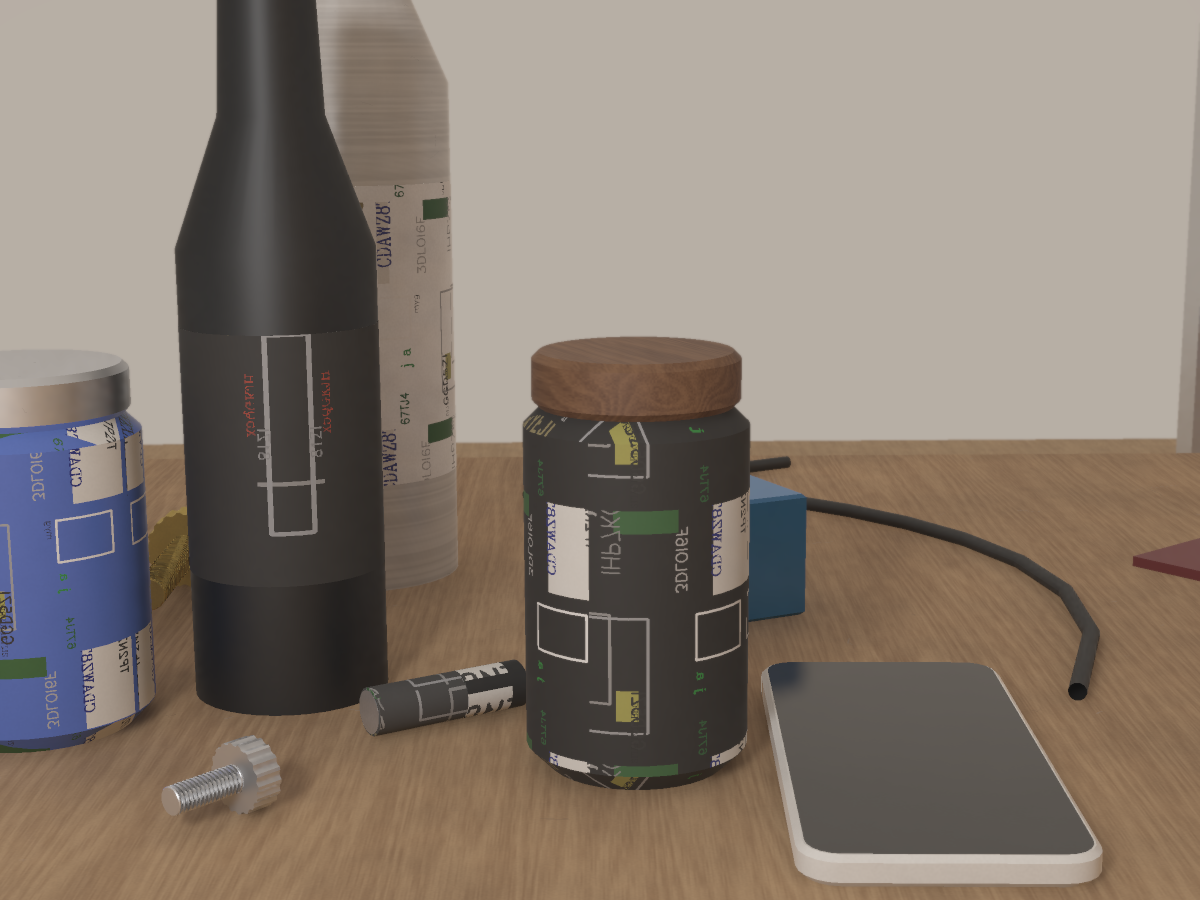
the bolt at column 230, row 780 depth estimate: 48.3 centimeters.
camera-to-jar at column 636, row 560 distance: 48.6 centimeters.
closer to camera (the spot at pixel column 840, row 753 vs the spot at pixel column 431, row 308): The spot at pixel column 840, row 753.
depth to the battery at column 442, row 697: 55.0 centimeters.
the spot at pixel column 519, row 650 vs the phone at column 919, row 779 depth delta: 14.0 centimeters.
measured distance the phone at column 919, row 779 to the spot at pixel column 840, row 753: 2.7 centimeters.
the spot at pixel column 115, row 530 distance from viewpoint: 53.4 centimeters.
